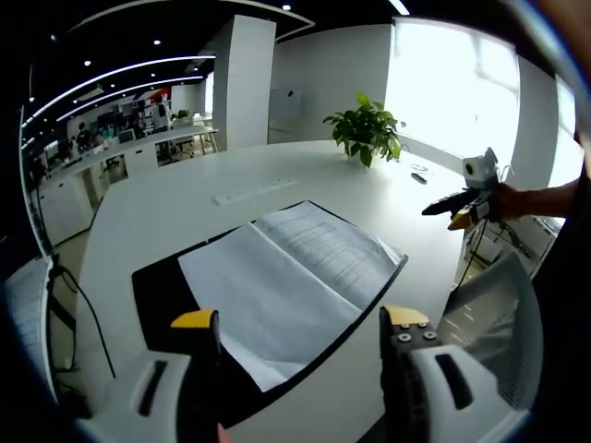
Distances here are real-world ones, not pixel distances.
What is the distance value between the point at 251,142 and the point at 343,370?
3.119 m

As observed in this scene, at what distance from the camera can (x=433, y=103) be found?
5.182 ft

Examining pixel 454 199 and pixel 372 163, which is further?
pixel 372 163

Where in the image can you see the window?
[452, 92]

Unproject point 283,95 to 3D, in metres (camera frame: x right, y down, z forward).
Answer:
(-0.276, -2.226, 2.931)

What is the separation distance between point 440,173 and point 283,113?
9.299 feet

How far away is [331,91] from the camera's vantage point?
95.99 inches

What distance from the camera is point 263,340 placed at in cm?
21.9

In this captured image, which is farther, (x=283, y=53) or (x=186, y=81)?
(x=186, y=81)

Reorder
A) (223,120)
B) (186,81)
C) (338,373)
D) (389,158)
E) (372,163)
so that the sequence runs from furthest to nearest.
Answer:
(186,81), (223,120), (372,163), (389,158), (338,373)

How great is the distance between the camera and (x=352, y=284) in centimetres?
30.3

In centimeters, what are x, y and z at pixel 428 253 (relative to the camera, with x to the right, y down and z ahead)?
(31.3, 7.8, 38.8)

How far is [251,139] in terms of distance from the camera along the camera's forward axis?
2.818m

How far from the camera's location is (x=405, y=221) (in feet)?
1.644

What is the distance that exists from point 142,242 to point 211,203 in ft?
0.743

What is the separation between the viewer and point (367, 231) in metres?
0.452

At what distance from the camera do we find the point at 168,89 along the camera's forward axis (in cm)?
446.8

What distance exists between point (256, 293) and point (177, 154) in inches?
173.22
